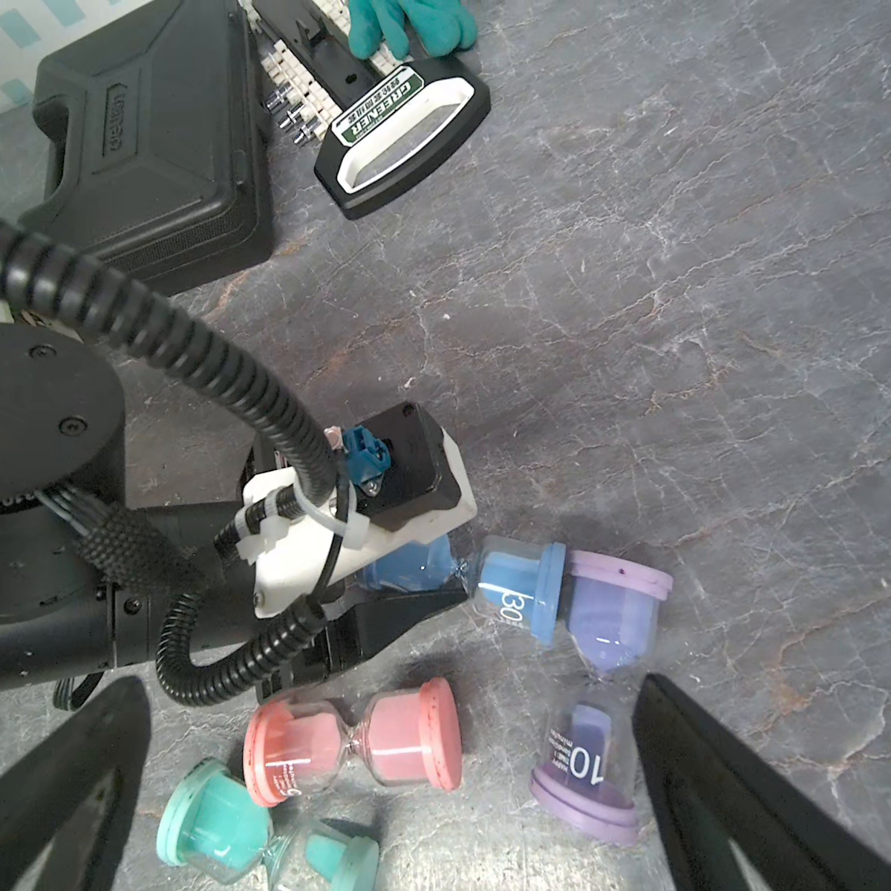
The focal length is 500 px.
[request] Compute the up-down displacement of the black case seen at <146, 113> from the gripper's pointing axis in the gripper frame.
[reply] Up: 0.120 meters.
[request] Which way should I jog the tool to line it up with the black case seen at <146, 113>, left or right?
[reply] Left.
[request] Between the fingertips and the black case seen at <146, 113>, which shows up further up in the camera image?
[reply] The black case seen at <146, 113>.
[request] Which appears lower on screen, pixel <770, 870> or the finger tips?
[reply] Pixel <770, 870>.
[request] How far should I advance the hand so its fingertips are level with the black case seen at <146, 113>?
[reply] 0.363 meters.
